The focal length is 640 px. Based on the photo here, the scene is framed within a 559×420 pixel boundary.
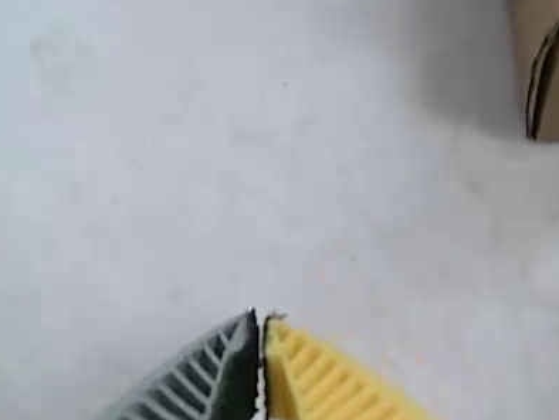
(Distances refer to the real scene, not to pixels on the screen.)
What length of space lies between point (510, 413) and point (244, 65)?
6.25 inches

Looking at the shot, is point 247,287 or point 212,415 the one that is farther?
point 247,287

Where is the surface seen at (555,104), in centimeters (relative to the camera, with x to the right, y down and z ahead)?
(8.3, -3.2, 19.2)

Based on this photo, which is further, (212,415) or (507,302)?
(507,302)

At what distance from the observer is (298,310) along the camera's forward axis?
19.5 centimetres

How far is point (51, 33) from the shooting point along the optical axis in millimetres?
287

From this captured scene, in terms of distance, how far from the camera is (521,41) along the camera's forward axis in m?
0.21

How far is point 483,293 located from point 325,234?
5.2cm

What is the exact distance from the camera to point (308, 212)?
0.21m

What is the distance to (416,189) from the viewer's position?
21.0 centimetres

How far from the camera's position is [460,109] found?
22.4 centimetres

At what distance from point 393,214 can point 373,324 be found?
0.04 meters

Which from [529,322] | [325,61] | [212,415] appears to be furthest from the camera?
[325,61]

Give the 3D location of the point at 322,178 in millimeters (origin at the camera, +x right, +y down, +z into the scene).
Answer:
(15, -11, 219)

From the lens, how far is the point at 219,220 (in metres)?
0.22

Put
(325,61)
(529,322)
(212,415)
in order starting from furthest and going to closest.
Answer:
(325,61) → (529,322) → (212,415)

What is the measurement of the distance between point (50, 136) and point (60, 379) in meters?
0.10

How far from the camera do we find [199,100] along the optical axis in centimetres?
24.9

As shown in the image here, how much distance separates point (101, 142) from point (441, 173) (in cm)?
12.8

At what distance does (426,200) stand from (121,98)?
128 mm

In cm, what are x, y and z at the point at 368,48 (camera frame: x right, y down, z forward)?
(3.4, -6.2, 24.7)

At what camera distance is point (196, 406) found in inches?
4.17

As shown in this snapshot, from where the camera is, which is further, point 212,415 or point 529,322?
point 529,322
